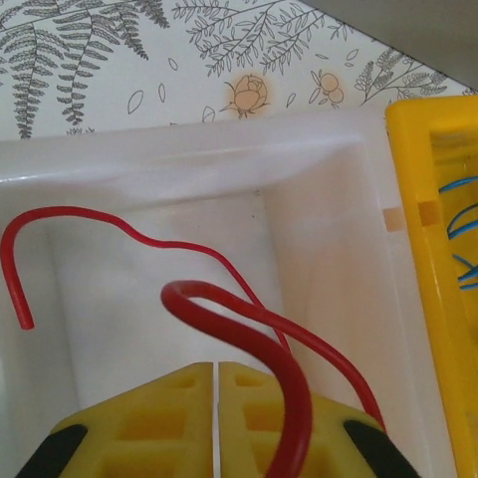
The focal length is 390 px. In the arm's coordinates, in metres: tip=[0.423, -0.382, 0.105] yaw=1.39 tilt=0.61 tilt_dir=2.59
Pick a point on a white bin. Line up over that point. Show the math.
White bin: pixel (144, 144)
Spot straight below the gripper: (169, 337)
Error right in the picture ≈ -0.017 m
Error up in the picture ≈ 0.059 m
Picture right, in the arm's axes = (cos(yaw), sin(yaw)) = (cos(1.39), sin(1.39)) = (0.180, 0.984)
Picture up, in the arm's axes = (-sin(yaw), cos(yaw)) = (-0.984, 0.180)
Move = error right * picture right + error up * picture up = -0.017 * (0.180, 0.984) + 0.059 * (-0.984, 0.180) = (-0.061, -0.006) m
Goal = tip + move = (0.423, -0.382) + (-0.061, -0.006) = (0.362, -0.388) m
Length of the move = sqrt((-0.061)^2 + (-0.006)^2) = 0.061 m
Lined up before the move (within 0.02 m)? 0.061 >= 0.02, so no
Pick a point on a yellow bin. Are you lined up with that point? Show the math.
Yellow bin: pixel (408, 199)
Spot straight below the gripper: (169, 337)
Error right in the picture ≈ 0.059 m
Error up in the picture ≈ 0.047 m
Picture right, in the arm's axes = (cos(yaw), sin(yaw)) = (cos(1.39), sin(1.39)) = (0.180, 0.984)
Picture up, in the arm's axes = (-sin(yaw), cos(yaw)) = (-0.984, 0.180)
Move = error right * picture right + error up * picture up = 0.059 * (0.180, 0.984) + 0.047 * (-0.984, 0.180) = (-0.036, 0.067) m
Goal = tip + move = (0.423, -0.382) + (-0.036, 0.067) = (0.387, -0.315) m
Length of the move = sqrt((-0.036)^2 + 0.067^2) = 0.076 m
Lined up (within 0.02 m)? 0.076 >= 0.02, so no
